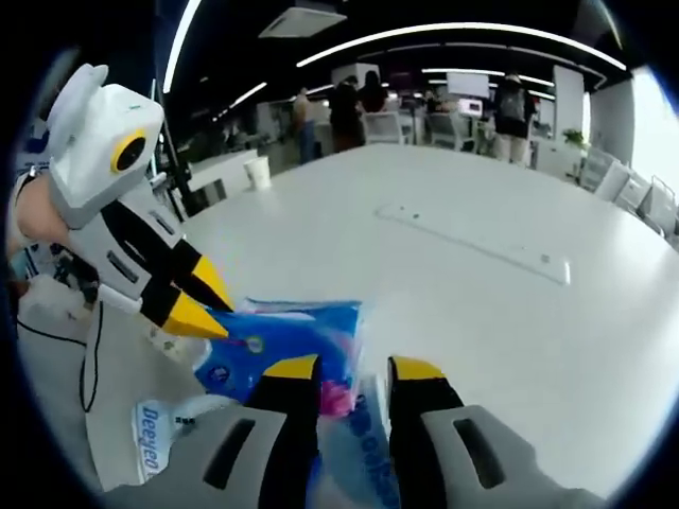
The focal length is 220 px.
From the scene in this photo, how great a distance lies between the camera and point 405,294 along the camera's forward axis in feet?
0.673

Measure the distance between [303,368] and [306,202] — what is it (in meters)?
0.375

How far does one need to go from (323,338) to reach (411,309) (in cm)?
8.8

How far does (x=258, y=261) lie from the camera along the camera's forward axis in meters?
0.281

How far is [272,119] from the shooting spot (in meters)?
3.617

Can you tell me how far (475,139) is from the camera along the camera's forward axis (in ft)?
7.230

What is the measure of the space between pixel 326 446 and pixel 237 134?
4751 mm

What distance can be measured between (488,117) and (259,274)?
3318 millimetres

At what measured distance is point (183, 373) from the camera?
0.148 metres

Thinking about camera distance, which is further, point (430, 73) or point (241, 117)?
point (241, 117)

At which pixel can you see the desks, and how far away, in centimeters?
(408, 223), 31.0 centimeters

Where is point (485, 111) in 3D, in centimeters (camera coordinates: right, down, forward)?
(180.5, -195.7, 210.5)

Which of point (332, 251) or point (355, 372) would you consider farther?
point (332, 251)

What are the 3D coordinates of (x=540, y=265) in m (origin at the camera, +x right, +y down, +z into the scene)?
(0.234, 0.008, 0.202)

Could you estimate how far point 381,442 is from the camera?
0.094 meters

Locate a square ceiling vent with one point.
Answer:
(308, 18)

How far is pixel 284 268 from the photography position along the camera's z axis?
26.1 centimetres

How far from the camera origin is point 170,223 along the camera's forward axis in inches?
4.96

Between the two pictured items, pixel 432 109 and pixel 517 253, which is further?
pixel 432 109
